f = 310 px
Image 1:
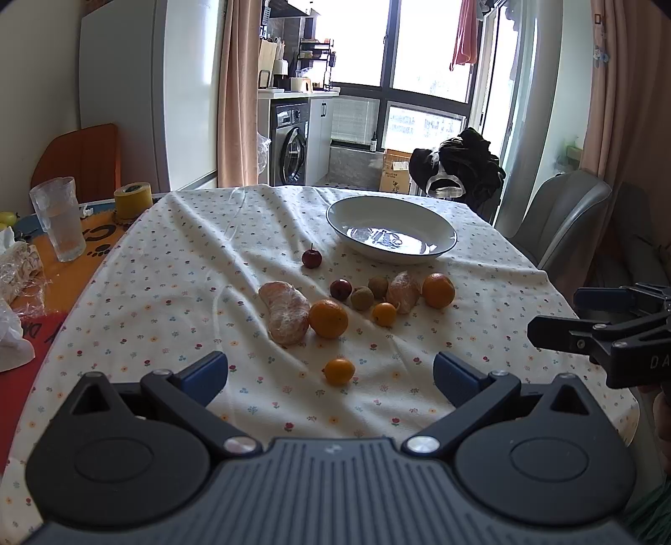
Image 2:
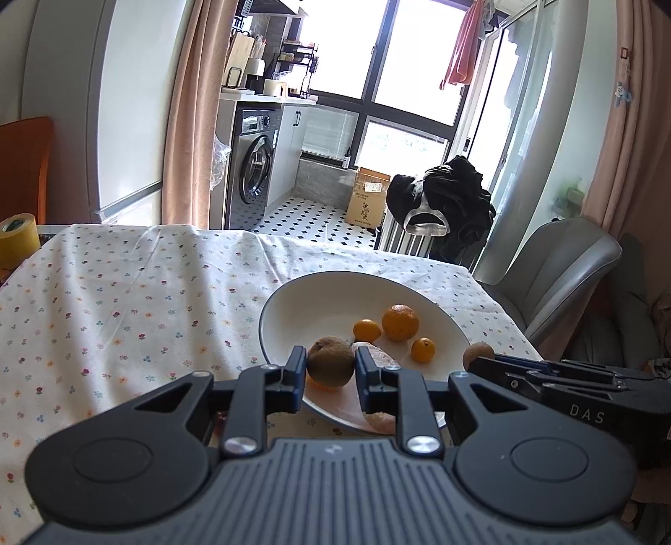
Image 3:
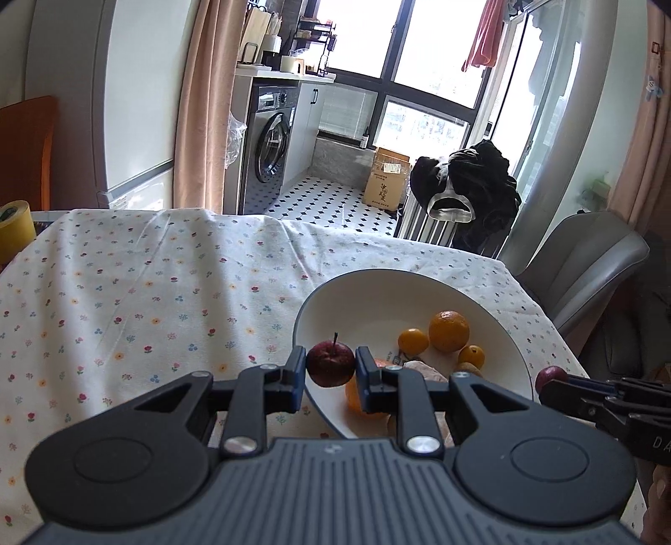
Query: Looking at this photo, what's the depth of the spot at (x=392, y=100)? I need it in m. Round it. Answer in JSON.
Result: {"answer_m": 2.3}
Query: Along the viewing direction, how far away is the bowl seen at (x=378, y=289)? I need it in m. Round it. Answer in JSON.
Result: {"answer_m": 0.3}
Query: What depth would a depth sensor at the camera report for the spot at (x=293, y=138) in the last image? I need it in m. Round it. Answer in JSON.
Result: {"answer_m": 2.0}
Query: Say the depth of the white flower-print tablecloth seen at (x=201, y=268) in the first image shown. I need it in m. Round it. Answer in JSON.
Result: {"answer_m": 0.4}
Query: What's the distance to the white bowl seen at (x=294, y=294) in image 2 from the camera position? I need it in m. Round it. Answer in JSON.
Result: {"answer_m": 0.3}
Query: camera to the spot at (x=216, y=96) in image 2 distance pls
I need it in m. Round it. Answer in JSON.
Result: {"answer_m": 1.0}
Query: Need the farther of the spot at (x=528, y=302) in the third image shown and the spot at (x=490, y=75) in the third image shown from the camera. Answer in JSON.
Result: {"answer": "spot at (x=490, y=75) in the third image shown"}
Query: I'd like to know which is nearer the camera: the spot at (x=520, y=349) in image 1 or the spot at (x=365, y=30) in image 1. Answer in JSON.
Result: {"answer": "spot at (x=520, y=349) in image 1"}
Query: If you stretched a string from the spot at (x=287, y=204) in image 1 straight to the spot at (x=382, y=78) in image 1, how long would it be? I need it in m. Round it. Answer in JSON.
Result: {"answer_m": 2.6}
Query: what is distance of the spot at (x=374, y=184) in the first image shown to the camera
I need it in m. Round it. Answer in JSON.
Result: {"answer_m": 2.9}
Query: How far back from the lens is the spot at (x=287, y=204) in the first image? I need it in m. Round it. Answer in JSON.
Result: {"answer_m": 0.6}
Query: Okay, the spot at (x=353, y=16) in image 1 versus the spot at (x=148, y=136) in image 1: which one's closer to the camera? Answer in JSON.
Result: {"answer": "spot at (x=148, y=136) in image 1"}
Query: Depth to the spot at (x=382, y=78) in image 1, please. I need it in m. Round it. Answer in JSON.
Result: {"answer_m": 2.4}
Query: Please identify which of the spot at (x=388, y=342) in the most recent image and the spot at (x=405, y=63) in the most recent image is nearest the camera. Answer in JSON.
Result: {"answer": "spot at (x=388, y=342) in the most recent image"}
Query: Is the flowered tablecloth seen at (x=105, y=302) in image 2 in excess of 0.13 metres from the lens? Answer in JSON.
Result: {"answer": true}
